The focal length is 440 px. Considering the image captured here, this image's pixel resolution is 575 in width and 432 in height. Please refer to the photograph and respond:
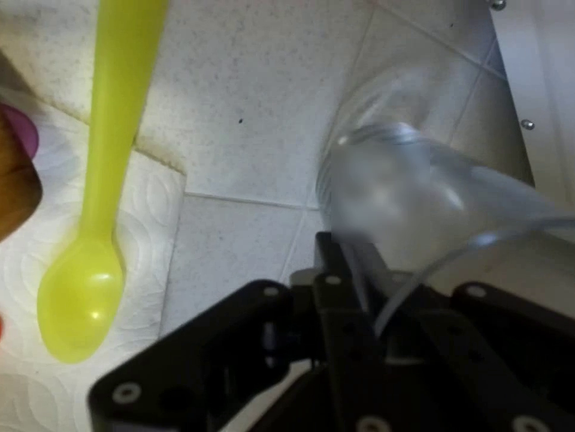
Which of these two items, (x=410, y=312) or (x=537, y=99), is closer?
(x=410, y=312)

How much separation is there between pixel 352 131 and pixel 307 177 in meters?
0.036

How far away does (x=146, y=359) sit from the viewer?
9.2 centimetres

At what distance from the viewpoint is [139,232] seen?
0.606ft

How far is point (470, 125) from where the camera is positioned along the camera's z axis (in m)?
0.308

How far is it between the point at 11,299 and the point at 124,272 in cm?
4.3

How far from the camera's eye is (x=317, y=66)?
0.212 meters

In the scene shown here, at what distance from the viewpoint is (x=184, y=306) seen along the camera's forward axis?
221mm

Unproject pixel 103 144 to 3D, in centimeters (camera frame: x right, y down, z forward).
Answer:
(-6.7, -2.6, 15.7)

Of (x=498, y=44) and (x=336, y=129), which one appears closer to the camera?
(x=336, y=129)

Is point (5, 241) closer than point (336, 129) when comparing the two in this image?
Yes

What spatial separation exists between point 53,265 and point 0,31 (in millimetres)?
85

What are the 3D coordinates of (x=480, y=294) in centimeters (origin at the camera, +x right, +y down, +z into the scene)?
(5.2, 2.1, 12.2)

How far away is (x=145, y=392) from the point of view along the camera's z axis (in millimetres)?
83

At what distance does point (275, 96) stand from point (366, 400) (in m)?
0.157

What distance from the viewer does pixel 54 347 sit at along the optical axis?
0.172m

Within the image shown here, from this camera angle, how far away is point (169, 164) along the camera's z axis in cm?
18.6

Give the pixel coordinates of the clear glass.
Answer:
[449, 198]
